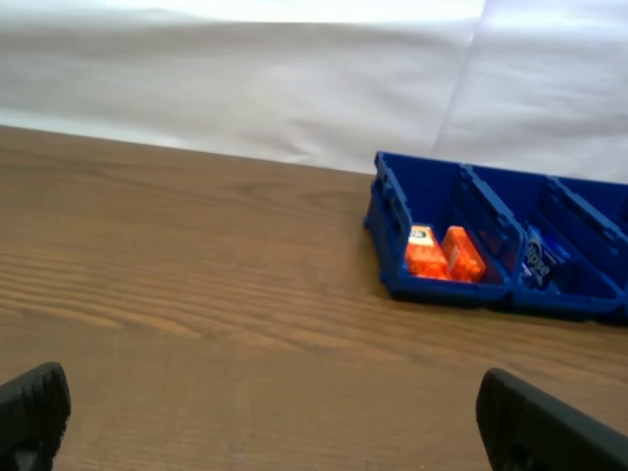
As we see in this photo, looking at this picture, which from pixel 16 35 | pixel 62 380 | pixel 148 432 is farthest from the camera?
pixel 16 35

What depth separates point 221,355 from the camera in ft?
0.993

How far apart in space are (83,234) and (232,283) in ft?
0.518

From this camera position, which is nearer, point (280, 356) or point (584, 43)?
point (280, 356)

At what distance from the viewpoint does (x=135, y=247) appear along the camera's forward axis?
0.385 m

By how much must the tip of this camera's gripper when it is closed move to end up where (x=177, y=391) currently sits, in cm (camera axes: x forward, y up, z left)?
(17.5, -6.7, 7.9)

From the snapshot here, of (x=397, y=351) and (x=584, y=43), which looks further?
(x=584, y=43)

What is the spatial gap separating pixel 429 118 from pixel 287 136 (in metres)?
0.187

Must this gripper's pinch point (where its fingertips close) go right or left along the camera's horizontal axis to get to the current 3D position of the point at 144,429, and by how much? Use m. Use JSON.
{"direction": "left", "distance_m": 0.091}

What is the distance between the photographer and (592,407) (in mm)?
330

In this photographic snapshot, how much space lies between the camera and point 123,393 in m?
0.261

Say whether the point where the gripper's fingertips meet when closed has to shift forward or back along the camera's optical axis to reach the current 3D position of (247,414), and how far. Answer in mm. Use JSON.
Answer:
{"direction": "forward", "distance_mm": 173}

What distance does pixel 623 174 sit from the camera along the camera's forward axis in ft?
2.091

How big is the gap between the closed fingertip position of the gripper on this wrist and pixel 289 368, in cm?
21.9

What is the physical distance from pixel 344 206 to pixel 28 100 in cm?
45.2

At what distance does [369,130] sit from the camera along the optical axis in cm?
57.8

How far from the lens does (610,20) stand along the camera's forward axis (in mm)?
527

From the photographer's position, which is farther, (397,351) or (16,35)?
(16,35)

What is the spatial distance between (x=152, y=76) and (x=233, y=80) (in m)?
0.106

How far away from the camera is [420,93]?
1.818 feet

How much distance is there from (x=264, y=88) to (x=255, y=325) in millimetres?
335

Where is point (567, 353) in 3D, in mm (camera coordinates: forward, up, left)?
(375, -98, -208)

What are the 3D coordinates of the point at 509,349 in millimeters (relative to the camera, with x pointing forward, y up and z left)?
(365, -93, -158)

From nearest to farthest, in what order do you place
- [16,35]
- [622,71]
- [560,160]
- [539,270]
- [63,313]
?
[63,313], [539,270], [16,35], [622,71], [560,160]

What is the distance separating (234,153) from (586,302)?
43.4cm

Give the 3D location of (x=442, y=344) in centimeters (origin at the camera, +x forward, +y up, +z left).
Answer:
(35.6, -8.8, -10.3)

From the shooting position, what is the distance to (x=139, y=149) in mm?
560
